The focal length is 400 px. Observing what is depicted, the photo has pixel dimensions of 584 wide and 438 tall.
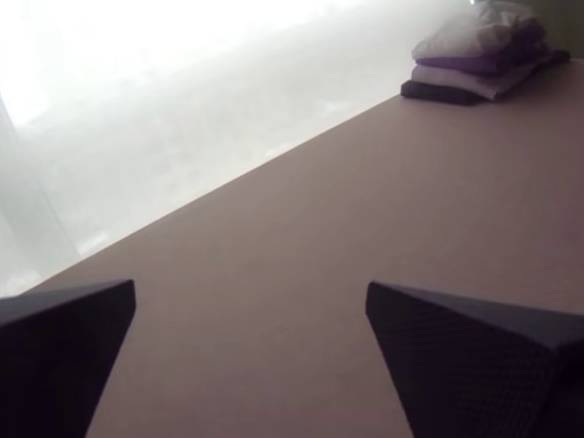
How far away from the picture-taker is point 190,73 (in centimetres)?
64.7

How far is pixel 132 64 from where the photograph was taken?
587 mm

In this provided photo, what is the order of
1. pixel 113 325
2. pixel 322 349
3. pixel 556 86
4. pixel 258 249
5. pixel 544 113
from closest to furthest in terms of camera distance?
pixel 113 325
pixel 322 349
pixel 258 249
pixel 544 113
pixel 556 86

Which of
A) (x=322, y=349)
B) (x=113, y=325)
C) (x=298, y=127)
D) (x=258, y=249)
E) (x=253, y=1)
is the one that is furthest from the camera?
(x=298, y=127)

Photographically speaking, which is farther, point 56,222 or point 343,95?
point 343,95

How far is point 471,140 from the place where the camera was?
0.434 meters

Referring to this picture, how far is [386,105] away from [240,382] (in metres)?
0.541

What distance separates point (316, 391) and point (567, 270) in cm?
18.5

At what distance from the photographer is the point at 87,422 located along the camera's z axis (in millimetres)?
74

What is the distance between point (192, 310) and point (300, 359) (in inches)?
4.45

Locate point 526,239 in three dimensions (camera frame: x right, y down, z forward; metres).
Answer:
(0.179, 0.018, 0.262)

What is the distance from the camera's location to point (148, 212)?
670 millimetres

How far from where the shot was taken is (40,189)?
0.555 metres

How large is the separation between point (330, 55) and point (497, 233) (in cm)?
63.7

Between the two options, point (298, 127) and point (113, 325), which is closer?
point (113, 325)

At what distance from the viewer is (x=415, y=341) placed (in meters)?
0.085

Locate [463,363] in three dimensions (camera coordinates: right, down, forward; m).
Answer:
(0.033, 0.028, 0.067)

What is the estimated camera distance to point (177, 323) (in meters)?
0.299

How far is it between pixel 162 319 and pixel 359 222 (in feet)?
0.631

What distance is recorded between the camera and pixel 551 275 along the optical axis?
22.4cm

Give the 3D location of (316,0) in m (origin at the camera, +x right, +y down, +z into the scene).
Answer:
(0.060, -0.458, 0.742)

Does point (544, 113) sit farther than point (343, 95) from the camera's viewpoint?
No

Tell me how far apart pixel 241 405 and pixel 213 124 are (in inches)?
22.45
